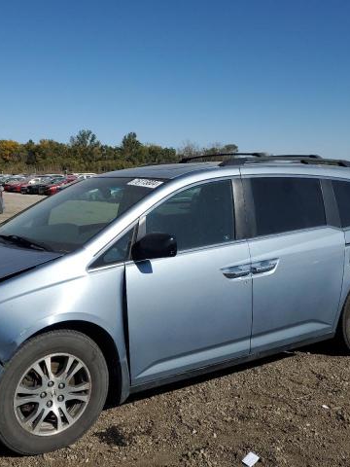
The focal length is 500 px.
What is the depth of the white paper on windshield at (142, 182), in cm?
377.7
